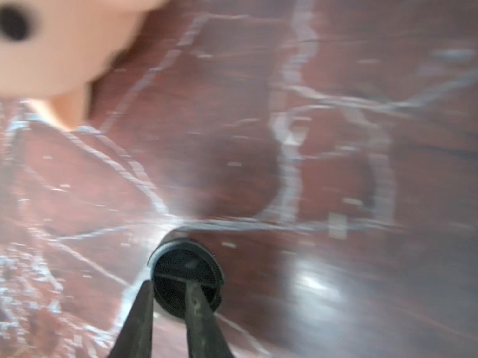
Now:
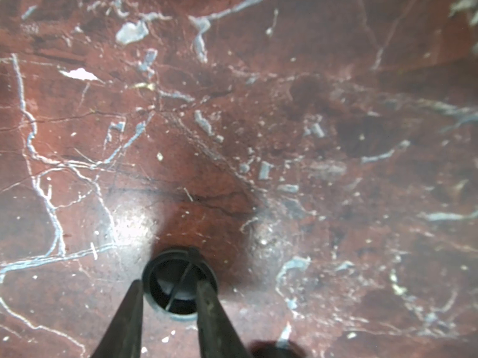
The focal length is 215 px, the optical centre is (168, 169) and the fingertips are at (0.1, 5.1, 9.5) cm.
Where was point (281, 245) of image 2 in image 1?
out of view
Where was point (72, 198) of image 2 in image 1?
[333, 148]
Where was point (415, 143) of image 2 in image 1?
out of view
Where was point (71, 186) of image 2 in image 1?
[339, 132]
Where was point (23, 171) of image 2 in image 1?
[265, 105]
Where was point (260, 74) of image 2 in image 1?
out of view
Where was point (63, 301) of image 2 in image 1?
[257, 284]
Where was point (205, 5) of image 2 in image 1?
out of view
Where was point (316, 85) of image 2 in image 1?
out of view
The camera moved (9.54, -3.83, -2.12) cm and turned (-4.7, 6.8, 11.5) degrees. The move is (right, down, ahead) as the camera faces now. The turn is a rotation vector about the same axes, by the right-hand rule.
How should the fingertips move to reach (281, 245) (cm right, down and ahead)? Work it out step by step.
Match in image 1: out of view, so can't triangulate
Depth ≈ 9.5 cm
Right of the camera ≈ 5.0 cm
Down from the camera ≈ 3.1 cm
Offset = (right, down, depth) - fingertips = (5.0, 3.1, 9.5) - (0.1, 5.1, 9.5) = (4.9, -2.0, 0.0) cm
Would the fingertips close on that exact spot? maybe
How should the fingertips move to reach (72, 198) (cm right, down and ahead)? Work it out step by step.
Match in image 1: (333, 148)
Lens distortion: small
Without the rotation = (333, 148) rotated by (4.7, -6.8, -11.5) degrees = (290, 104)
Shift in x = 290 - 72 = 218 px
Pixels from centre = 290 - 168 = 122 px
Depth = (focal length * move right - pixels from centre * move ahead) / shift = (215 * 9.54 - 122 * (-2.12)) / 218 = (2051.1 - (-258.64)) / 218 = 2309.74 / 218 = 10.6 cm
Right of the camera = (x - centre x) * depth / focal length = (72 - 168) * 10.6 / 215 = -4.7 cm
Down from the camera = (y - centre y) * depth / focal length = (198 - 169) * 10.6 / 215 = 1.4 cm
Offset = (right, down, depth) - fingertips = (-4.7, 1.4, 10.6) - (0.1, 5.1, 9.5) = (-4.8, -3.7, 1.1) cm
Would the fingertips close on that exact spot? no
